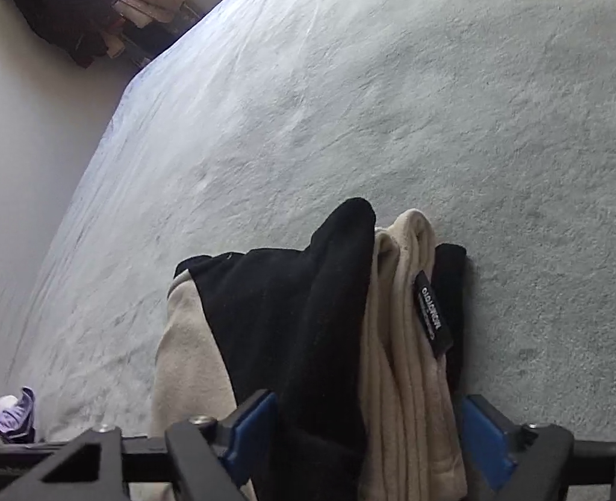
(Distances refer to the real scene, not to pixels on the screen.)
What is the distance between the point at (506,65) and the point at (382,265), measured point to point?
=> 16.6 cm.
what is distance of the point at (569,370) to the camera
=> 13.8 cm.
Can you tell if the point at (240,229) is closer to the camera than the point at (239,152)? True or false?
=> True.
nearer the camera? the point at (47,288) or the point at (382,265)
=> The point at (382,265).
